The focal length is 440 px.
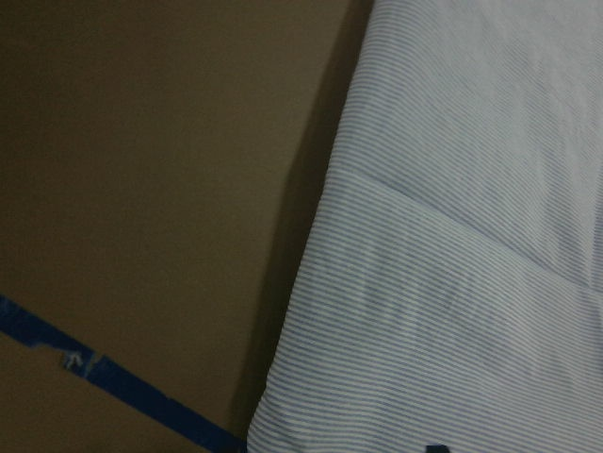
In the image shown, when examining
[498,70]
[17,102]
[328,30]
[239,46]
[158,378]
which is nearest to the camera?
[17,102]

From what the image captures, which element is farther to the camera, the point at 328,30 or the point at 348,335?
the point at 328,30

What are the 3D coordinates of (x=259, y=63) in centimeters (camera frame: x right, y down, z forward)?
(-1.9, -7.4, 19.6)

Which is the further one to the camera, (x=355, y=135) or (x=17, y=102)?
(x=355, y=135)

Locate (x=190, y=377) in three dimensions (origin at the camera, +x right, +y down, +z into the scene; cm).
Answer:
(-4.5, 6.0, 17.8)

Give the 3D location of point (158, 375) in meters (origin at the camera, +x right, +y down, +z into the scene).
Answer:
(-0.056, 0.057, 0.172)

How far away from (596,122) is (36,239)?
14.59 inches

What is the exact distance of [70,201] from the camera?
0.520 feet

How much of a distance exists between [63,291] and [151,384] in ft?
0.159

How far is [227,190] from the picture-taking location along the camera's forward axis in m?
0.188

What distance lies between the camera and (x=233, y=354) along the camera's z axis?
186 mm

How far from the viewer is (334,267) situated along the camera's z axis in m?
0.189

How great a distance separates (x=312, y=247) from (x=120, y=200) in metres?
0.079

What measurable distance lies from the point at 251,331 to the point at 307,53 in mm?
131

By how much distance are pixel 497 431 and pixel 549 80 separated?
22.9 cm

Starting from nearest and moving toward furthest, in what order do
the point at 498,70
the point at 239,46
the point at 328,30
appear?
the point at 239,46
the point at 328,30
the point at 498,70

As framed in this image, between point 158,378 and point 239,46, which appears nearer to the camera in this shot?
point 158,378

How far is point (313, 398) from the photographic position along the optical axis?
0.182m

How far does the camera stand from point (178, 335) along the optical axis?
0.176m

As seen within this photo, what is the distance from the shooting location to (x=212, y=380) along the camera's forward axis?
0.182 metres

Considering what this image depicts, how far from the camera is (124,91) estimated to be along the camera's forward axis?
0.168 meters

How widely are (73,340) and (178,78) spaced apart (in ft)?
0.354

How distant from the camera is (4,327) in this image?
5.76 inches
